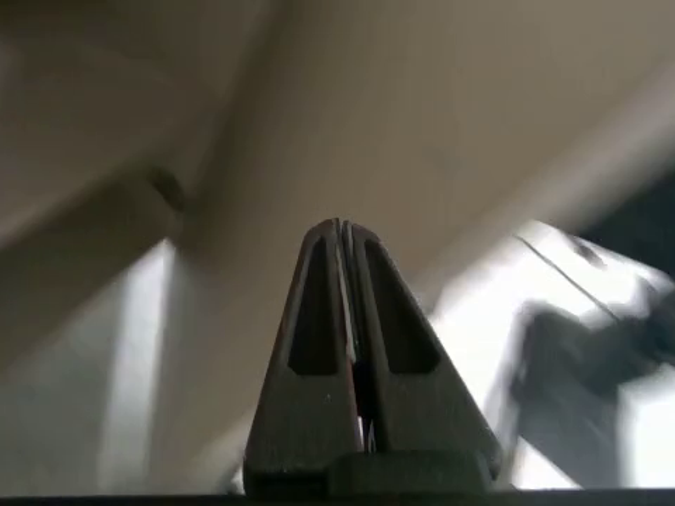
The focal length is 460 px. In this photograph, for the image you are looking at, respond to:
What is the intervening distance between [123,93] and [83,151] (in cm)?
11.5

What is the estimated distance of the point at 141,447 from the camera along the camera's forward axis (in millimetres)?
663

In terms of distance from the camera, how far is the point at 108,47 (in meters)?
0.54

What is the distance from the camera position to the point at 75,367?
67.4 centimetres

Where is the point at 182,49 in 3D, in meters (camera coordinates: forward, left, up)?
(0.561, 0.195, 0.255)

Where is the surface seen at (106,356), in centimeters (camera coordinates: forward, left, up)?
(70.7, 37.3, -16.7)

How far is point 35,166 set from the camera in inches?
15.40

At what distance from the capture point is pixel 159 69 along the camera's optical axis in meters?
0.57

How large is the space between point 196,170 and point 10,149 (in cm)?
29.1

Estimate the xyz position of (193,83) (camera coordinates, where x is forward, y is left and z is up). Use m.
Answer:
(0.587, 0.189, 0.223)

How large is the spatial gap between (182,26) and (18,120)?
0.23 meters

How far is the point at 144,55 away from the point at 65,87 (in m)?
0.13

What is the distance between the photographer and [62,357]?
2.205ft

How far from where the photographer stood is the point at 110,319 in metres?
0.75

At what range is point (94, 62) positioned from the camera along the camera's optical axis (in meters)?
0.52

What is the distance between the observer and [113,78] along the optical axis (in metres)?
0.52
